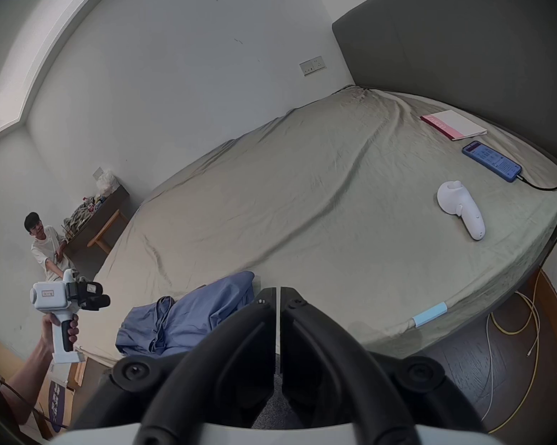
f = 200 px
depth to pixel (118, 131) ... 50.0 inches
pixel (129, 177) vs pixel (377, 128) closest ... Pixel (377, 128)
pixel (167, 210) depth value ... 39.3 inches
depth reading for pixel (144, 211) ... 49.6 inches
